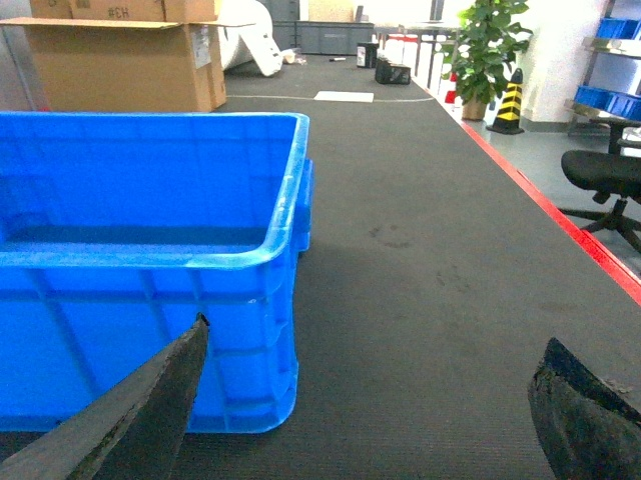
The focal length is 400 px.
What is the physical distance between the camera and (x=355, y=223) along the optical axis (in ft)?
2.065

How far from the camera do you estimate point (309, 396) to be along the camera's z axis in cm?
34.8

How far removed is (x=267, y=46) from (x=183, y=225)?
151.4 centimetres

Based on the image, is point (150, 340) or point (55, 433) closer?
point (55, 433)

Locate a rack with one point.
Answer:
(624, 46)

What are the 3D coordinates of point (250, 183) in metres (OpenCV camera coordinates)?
(-0.102, -0.085, 0.531)

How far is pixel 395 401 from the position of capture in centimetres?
34.6

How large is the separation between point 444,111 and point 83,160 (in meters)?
1.079

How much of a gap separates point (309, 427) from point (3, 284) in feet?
0.765

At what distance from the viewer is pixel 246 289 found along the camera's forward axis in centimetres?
24.2

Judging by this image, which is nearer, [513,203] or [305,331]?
[305,331]

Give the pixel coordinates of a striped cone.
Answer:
[510,98]

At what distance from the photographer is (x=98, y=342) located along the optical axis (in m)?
0.259

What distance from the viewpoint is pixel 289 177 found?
1.077 feet

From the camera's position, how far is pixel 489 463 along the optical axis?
0.990ft

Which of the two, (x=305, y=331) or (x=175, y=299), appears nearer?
(x=175, y=299)

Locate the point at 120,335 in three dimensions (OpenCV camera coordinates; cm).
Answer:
(-13.3, 5.7, 25.7)

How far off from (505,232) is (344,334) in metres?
0.345

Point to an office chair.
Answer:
(606, 180)

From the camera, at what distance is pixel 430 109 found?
4.299 ft

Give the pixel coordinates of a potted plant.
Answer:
(486, 51)
